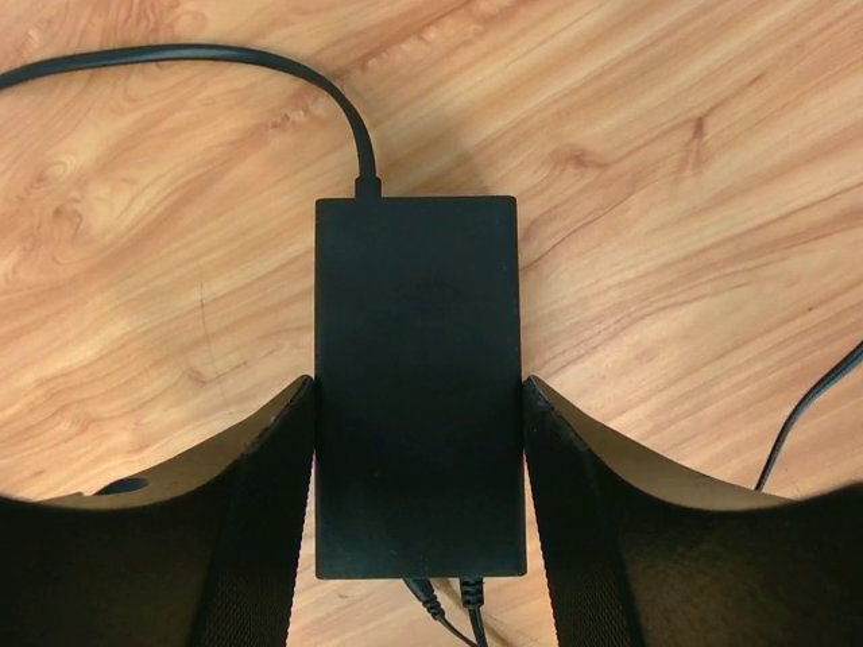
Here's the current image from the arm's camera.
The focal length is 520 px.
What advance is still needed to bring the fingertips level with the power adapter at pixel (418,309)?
Still 1.3 cm.
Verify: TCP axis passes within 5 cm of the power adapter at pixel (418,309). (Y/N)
Y
